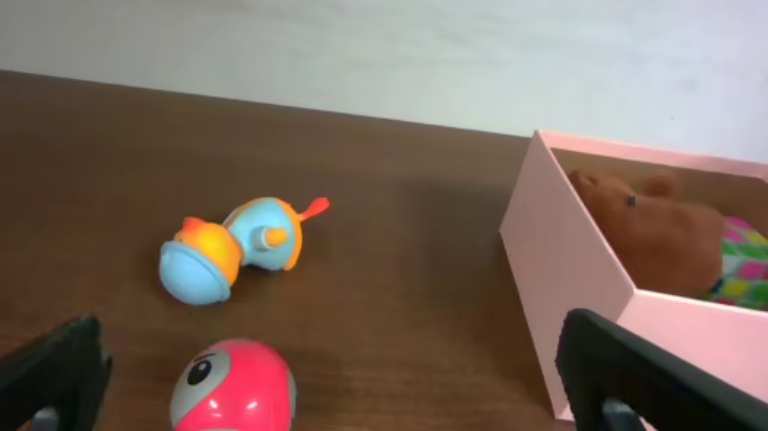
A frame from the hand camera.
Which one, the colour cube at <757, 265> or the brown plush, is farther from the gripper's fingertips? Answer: colour cube
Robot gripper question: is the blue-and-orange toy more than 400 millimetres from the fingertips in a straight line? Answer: no
